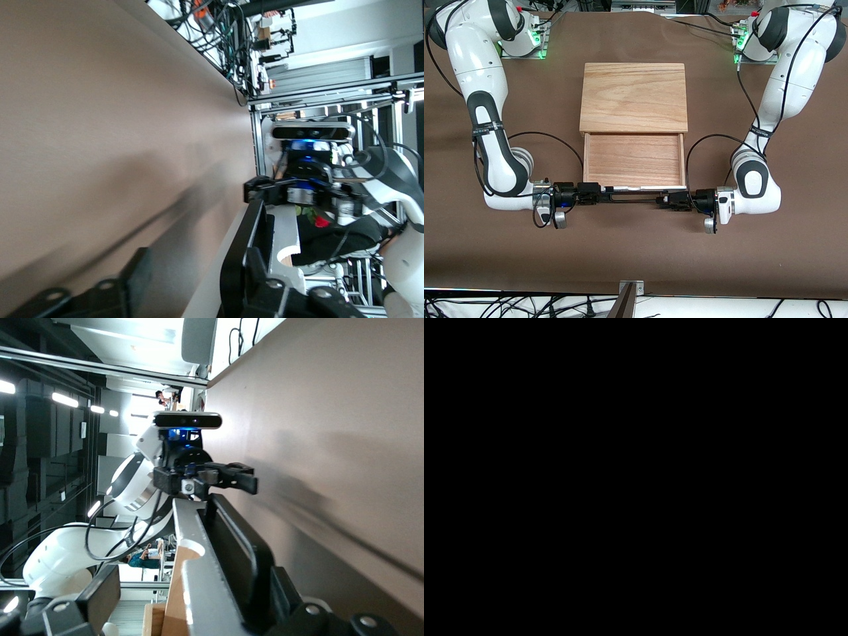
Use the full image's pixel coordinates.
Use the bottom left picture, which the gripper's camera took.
What's the distance to the panel at (195, 549) from the camera position? It's about 19.1 cm away.
Please compare point (123, 502) and point (228, 362) and say which is nearer to the camera. Point (123, 502) sits closer.
I want to know how far point (284, 590) is from the camera. The depth is 12.0 cm.
At what distance from the camera does point (115, 539) appear? Point (115, 539) sits about 53.7 cm away.
Point (340, 419) is how far from the camera? The camera is 30.1 cm from point (340, 419).
